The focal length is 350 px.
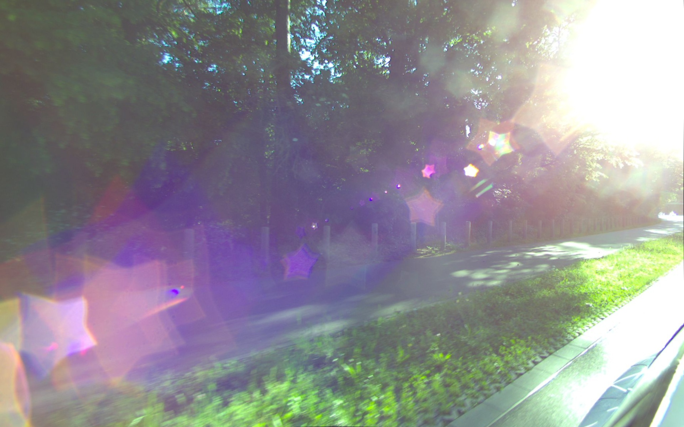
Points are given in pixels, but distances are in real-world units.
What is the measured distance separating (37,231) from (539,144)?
757 inches

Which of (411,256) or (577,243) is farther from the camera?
(577,243)

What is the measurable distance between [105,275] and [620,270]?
1088 centimetres

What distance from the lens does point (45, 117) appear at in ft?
16.2

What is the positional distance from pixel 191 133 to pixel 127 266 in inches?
118

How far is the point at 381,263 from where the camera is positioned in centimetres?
871

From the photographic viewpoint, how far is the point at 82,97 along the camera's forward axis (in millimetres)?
4669

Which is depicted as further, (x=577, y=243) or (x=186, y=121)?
(x=577, y=243)

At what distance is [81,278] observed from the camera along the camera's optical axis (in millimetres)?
5800

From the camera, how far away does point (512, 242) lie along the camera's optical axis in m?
14.1

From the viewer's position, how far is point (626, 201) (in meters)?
33.0

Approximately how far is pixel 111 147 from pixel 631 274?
1089 cm

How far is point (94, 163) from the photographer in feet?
17.1

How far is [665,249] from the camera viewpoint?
42.9 feet

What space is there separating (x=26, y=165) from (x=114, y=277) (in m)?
2.05

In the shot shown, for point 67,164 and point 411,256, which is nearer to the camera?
point 67,164

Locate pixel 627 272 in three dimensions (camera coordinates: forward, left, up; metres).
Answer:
(8.22, -6.75, -1.42)

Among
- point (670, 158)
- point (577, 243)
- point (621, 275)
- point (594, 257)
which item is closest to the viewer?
point (621, 275)

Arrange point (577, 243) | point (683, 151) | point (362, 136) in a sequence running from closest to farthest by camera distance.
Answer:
point (362, 136)
point (577, 243)
point (683, 151)

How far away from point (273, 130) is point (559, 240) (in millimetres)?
14156

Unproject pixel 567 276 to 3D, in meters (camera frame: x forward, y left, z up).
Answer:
(7.43, -4.84, -1.35)

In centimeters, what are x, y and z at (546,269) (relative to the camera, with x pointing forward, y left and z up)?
(790, -467, -128)

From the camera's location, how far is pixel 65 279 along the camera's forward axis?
18.5 feet
